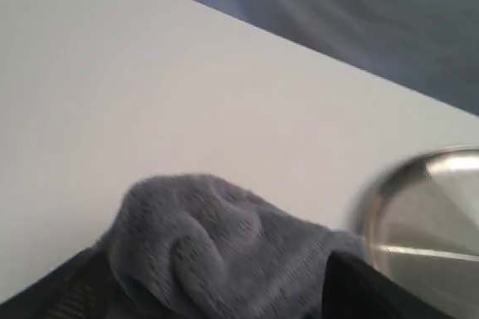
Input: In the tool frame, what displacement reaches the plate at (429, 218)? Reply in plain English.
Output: The hand-frame displacement from the fingertips to the plate at (429, 218) is 20.2 cm right, 9.0 cm down and 24.5 cm forward.
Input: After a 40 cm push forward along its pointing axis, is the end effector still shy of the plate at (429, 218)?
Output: no
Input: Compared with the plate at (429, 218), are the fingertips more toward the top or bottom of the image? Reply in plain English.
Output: The fingertips are closer to the bottom edge than the plate at (429, 218).
